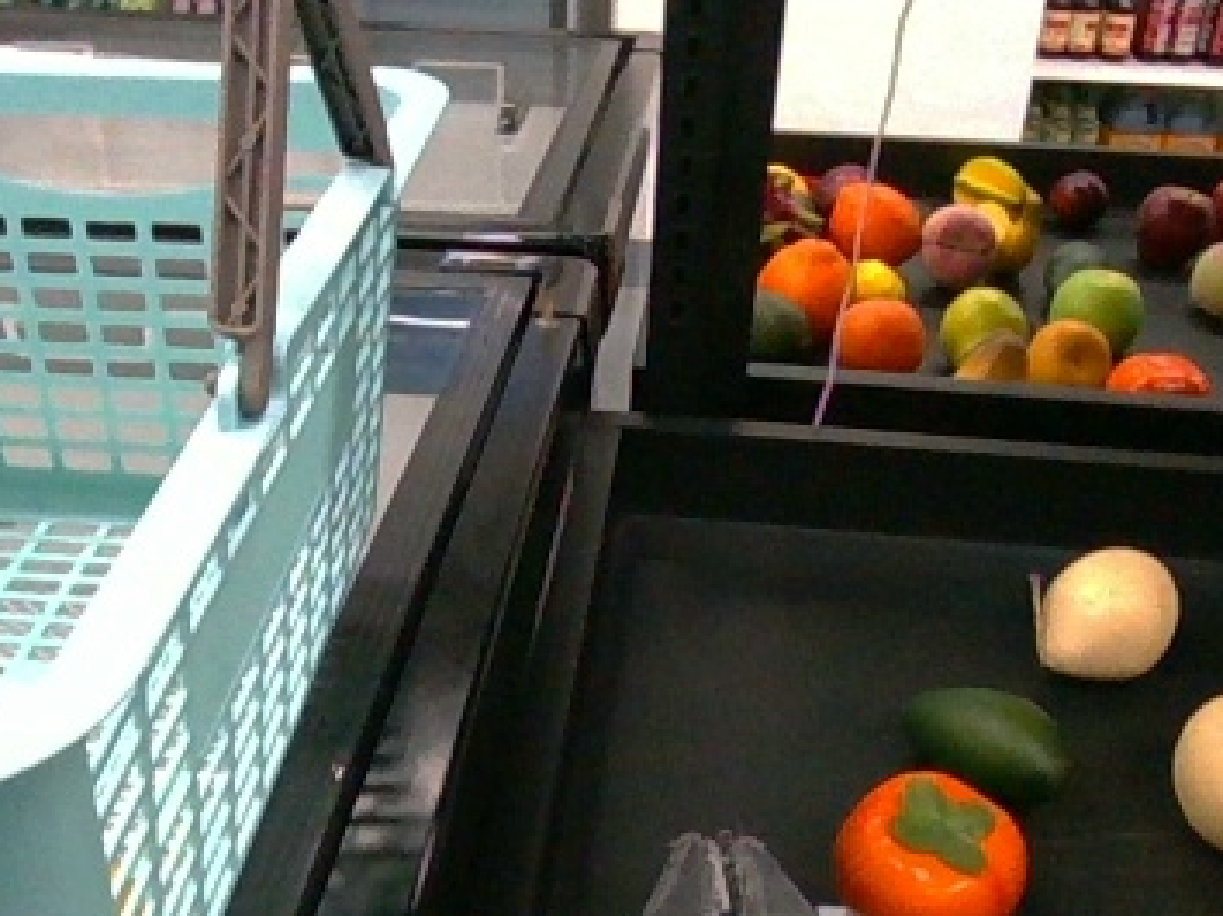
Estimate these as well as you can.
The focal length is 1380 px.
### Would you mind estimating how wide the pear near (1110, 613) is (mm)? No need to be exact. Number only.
78

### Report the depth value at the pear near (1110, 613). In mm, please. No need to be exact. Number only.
802

